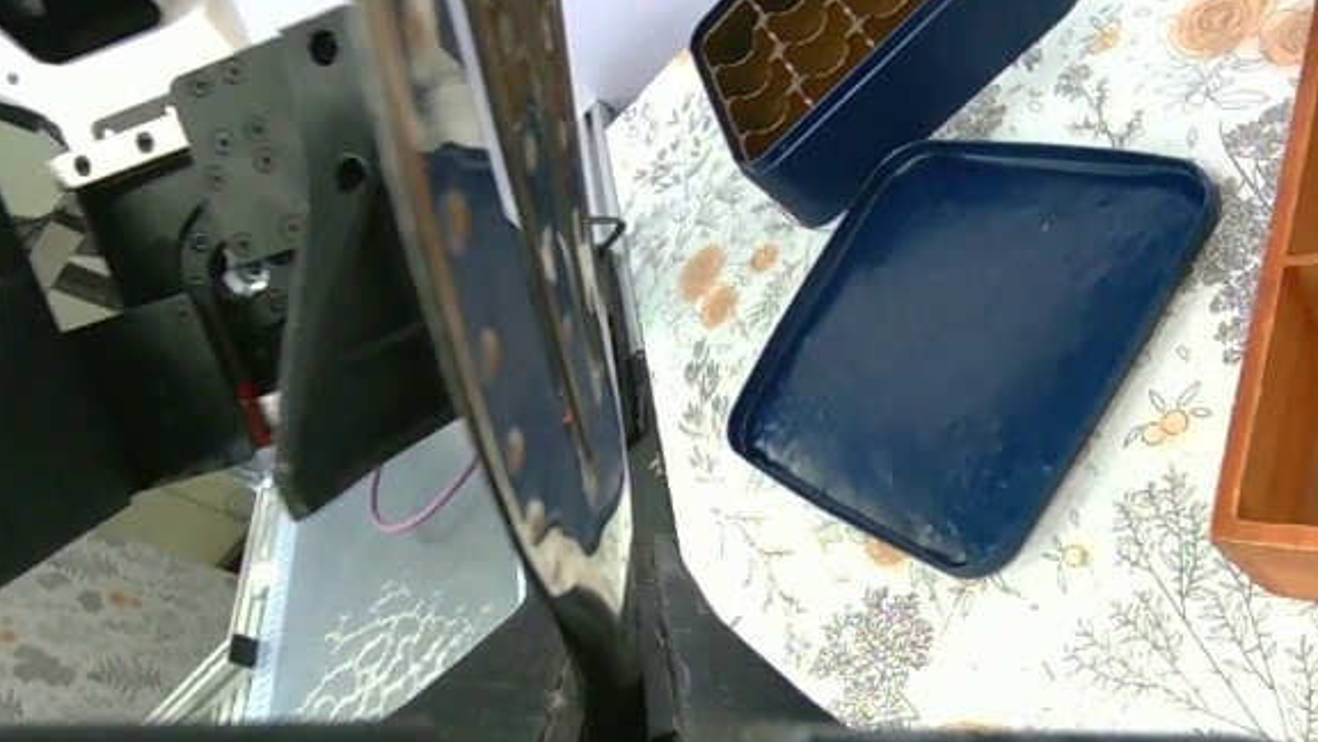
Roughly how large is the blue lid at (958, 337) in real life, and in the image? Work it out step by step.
Real size: about 19.1 cm
Opposite edges: (848, 521), (1071, 150)
Size in pixels = sqrt((1071 - 848)^2 + (521 - 150)^2) = 433 px
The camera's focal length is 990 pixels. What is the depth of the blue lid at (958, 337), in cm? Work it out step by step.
Distance = focal length * real size / size in pixels = 990 * 19.1 / 433 = 43.7 cm
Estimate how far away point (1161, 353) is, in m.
0.36
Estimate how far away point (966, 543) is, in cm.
38.8
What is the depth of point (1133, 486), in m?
0.35
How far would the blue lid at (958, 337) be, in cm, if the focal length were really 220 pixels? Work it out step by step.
Distance = focal length * real size / size in pixels = 220 * 19.1 / 433 = 9.7 cm
